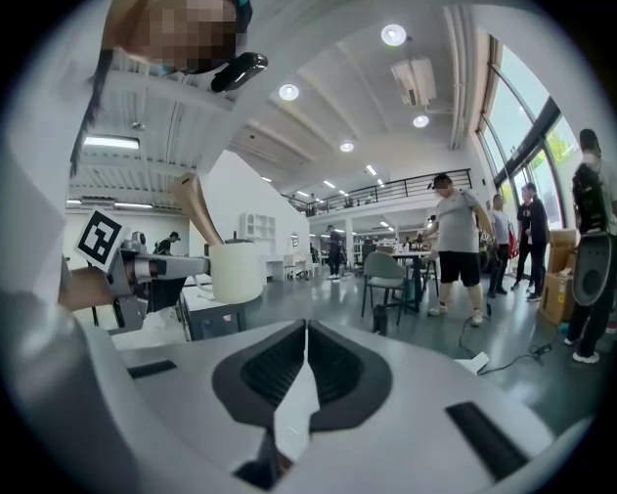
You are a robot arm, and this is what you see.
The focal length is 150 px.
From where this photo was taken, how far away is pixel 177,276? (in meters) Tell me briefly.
Approximately 0.17 m.
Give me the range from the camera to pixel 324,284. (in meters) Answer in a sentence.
It's roughly 3.75 m from the lens.
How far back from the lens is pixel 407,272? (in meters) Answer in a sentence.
The camera is 1.44 m from pixel 407,272.
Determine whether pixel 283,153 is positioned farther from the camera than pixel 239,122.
yes
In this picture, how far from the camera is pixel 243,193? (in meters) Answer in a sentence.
The camera is 3.66 m from pixel 243,193.
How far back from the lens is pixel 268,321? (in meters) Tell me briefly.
Close to 1.69 m.
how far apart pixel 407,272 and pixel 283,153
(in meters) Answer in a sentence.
I get 7.72 m.
